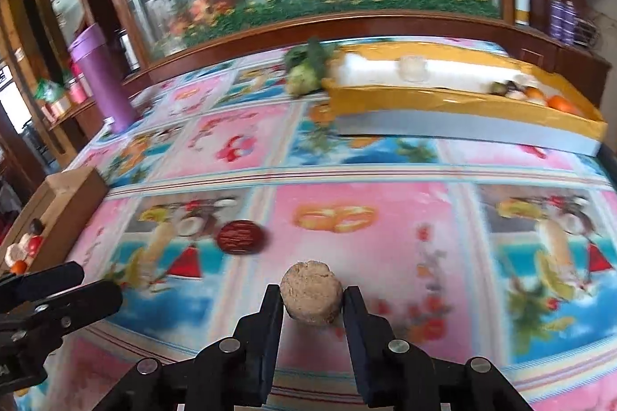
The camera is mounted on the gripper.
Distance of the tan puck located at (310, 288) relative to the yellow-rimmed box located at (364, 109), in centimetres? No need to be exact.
~16 cm.
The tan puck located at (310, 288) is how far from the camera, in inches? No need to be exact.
~4 in.
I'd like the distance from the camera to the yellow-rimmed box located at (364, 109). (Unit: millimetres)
~204 mm.
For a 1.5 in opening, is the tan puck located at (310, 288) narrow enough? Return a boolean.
True
